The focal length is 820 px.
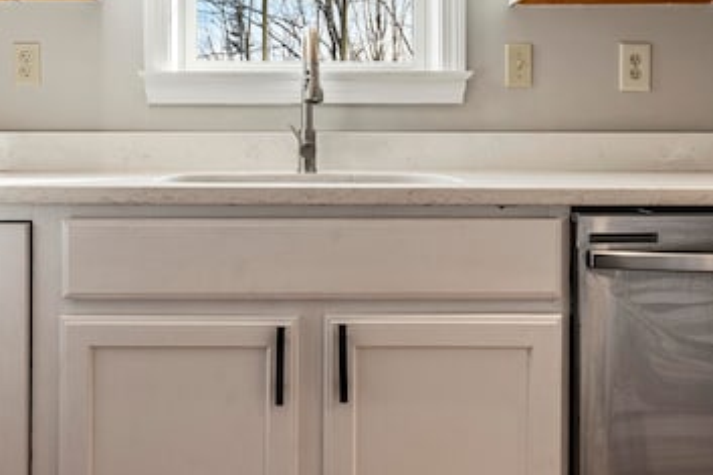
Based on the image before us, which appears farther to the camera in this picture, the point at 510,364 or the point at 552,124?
the point at 552,124

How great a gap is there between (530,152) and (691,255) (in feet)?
2.33

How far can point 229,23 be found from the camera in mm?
2174

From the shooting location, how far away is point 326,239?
145 cm

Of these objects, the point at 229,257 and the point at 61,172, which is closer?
the point at 229,257

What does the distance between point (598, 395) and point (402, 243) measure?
1.42 ft

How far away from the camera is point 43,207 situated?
1435mm

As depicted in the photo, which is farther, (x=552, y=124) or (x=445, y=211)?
(x=552, y=124)

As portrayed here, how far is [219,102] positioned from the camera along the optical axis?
2.06 meters

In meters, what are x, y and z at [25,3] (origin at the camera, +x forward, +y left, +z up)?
(2.01, 0.84, 0.60)

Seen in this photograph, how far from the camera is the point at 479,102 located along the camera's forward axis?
6.96 ft

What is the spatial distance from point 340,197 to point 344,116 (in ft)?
2.30

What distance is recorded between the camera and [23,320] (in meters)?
1.44

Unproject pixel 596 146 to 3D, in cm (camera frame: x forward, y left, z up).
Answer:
(211, -61, 23)

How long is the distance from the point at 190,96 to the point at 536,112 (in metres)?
0.89

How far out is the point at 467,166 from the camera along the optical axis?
6.91ft

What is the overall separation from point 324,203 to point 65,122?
3.11 ft

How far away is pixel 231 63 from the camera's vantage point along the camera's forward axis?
2.17 metres

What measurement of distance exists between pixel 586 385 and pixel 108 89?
1.34 meters

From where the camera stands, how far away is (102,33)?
2035 millimetres

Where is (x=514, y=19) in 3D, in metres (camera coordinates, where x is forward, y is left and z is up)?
(2.10, -0.40, 0.56)
